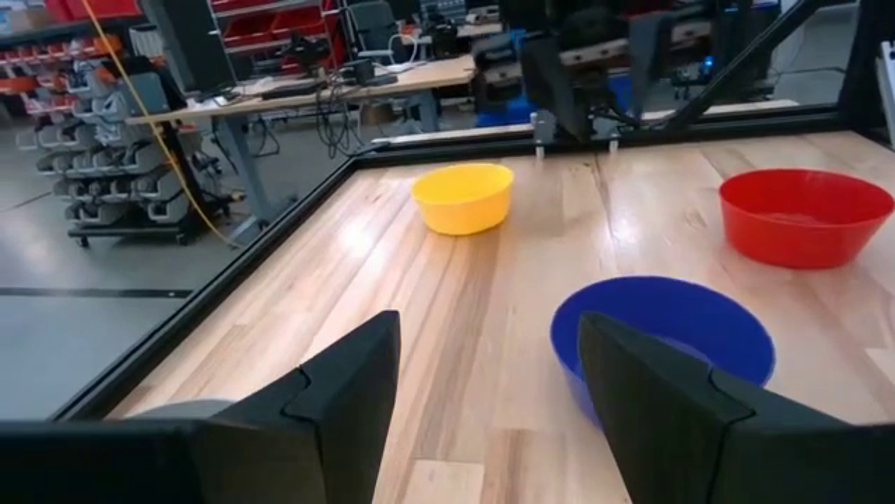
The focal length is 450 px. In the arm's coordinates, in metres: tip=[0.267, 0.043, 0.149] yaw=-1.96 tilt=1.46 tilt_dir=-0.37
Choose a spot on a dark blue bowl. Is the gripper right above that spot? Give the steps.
Dark blue bowl: at (671, 304)
Going straight down, the gripper lands: below the picture
Error right in the picture ≈ 0.121 m
Error up in the picture ≈ 0.168 m
Picture right, in the arm's axes = (cos(yaw), sin(yaw)) = (cos(-1.96), sin(-1.96)) = (-0.379, -0.925)
Picture up, in the arm's axes = (-sin(yaw), cos(yaw)) = (0.925, -0.379)
Move = error right × picture right + error up × picture up = 0.121 × (-0.379, -0.925) + 0.168 × (0.925, -0.379) = (0.110, -0.176) m
Target = tip + move = (0.267, 0.043) + (0.110, -0.176) = (0.377, -0.133) m
Length of the move = √(0.110² + (-0.176)²) = 0.208 m
Lined up (within 0.02 m)? 0.208 ≥ 0.02, so no
